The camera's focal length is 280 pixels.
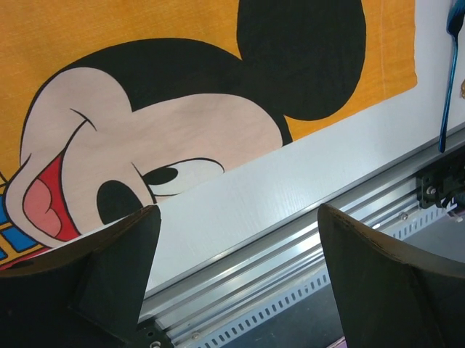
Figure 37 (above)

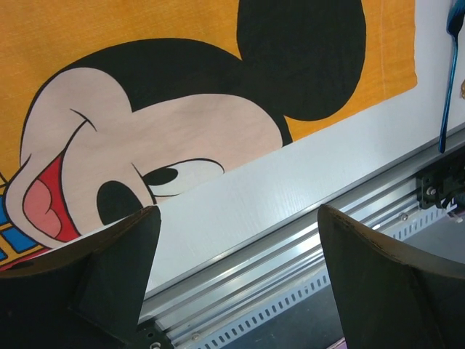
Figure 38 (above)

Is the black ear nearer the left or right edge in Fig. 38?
right
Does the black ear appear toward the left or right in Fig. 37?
right
